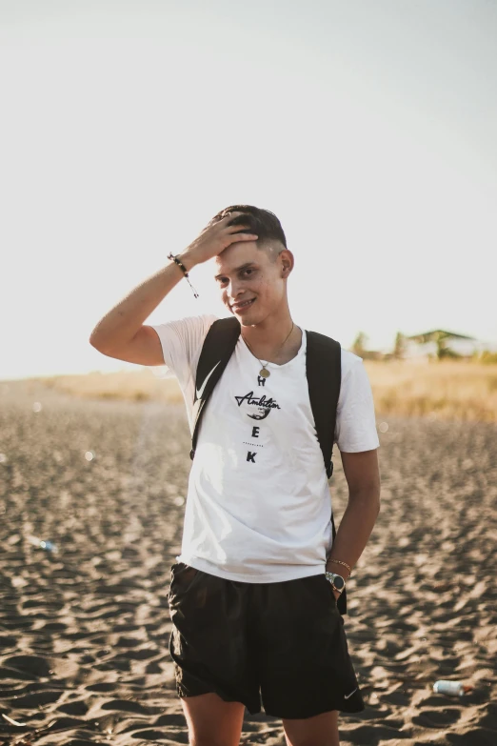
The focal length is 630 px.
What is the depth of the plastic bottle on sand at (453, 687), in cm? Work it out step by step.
Endpoints: (432, 686), (472, 690)
Physical size ≈ 30.5 cm
Size in pixels = √((472 - 432)² + (690 - 686)²) = 40 px
Distance = focal length × physical size / size in pixels = 630 × 30.5 / 40 = 480.4 cm
